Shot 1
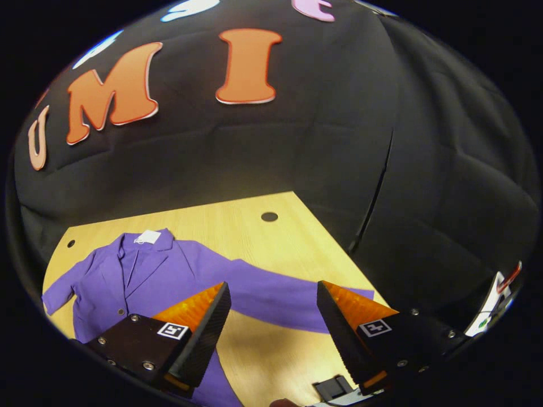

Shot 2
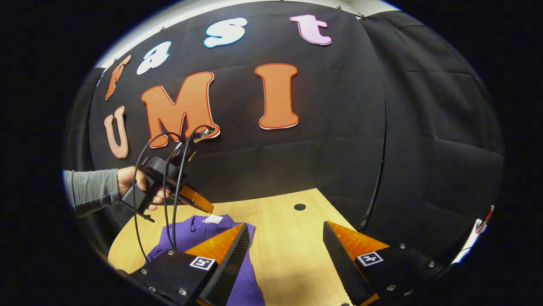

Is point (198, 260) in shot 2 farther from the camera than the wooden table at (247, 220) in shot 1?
Nope
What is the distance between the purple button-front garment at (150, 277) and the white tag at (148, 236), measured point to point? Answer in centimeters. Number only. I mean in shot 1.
16.9
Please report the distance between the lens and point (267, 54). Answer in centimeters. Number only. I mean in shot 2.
45.9
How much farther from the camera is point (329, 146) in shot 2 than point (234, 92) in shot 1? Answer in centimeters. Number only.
27.8
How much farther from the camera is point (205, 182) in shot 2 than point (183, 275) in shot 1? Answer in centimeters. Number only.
29.0
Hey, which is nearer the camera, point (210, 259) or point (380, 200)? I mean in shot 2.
point (210, 259)
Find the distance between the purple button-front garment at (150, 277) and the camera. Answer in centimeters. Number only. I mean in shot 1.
32.0
